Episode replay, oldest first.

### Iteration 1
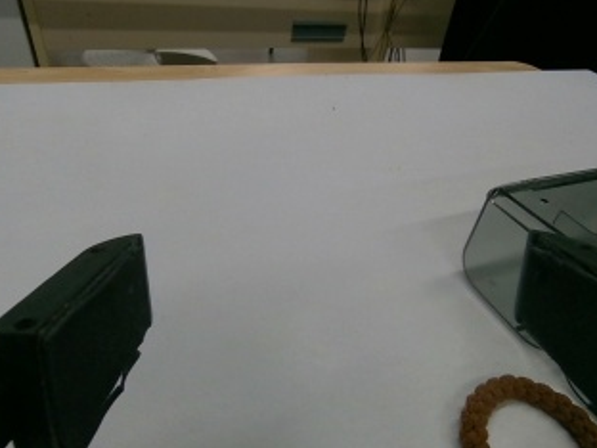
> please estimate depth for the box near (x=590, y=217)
9.4 inches
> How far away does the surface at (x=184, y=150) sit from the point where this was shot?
10.6 inches
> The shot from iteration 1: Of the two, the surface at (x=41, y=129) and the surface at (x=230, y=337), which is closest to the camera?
the surface at (x=230, y=337)

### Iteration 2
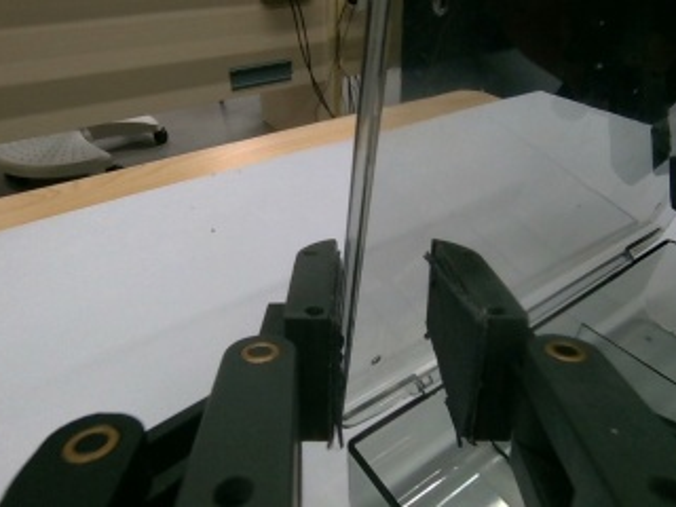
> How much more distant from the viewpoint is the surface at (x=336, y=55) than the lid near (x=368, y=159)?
54.8 inches
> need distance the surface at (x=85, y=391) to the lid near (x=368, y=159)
6.9 inches
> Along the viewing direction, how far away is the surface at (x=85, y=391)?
7.5 inches
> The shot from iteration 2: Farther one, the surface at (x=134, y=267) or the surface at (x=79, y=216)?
the surface at (x=79, y=216)

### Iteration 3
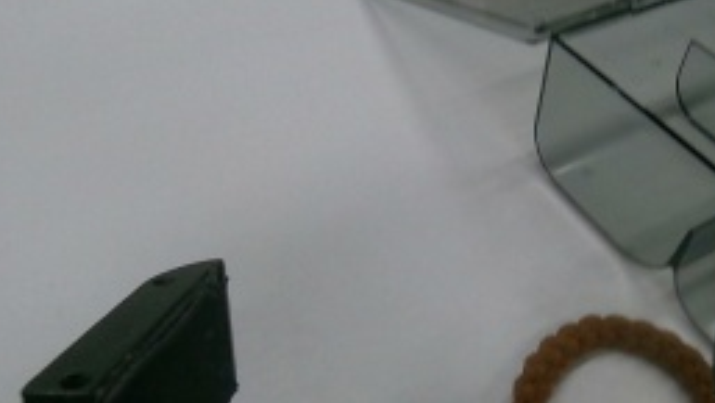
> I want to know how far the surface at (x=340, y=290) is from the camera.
6.3 inches
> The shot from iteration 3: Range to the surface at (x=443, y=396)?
5.5 inches
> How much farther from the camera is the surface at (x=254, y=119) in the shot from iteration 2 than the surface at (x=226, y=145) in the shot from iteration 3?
74.3 inches

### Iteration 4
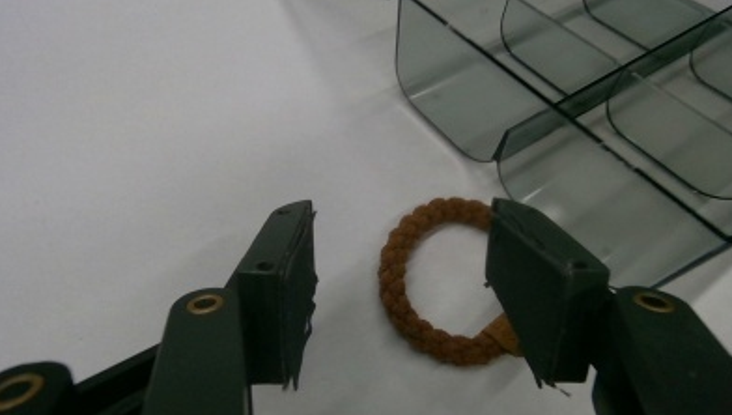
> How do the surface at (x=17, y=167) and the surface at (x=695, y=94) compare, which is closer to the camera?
the surface at (x=17, y=167)
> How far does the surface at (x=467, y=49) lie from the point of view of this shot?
5.0 inches
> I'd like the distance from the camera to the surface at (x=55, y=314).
4.7 inches
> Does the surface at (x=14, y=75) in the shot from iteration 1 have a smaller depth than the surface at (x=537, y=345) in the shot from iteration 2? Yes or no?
no
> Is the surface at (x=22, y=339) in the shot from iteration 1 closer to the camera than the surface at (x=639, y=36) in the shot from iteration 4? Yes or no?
yes
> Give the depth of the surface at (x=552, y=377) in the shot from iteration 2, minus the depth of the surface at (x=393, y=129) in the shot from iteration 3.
-5.6 inches
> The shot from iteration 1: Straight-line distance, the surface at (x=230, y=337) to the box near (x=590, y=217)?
8.4 inches
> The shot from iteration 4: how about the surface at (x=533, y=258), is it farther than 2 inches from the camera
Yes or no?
yes
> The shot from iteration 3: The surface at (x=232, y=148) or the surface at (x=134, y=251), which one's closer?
the surface at (x=134, y=251)
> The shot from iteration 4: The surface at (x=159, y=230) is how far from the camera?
5.3 inches
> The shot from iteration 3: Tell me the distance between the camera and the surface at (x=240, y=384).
5.7 inches
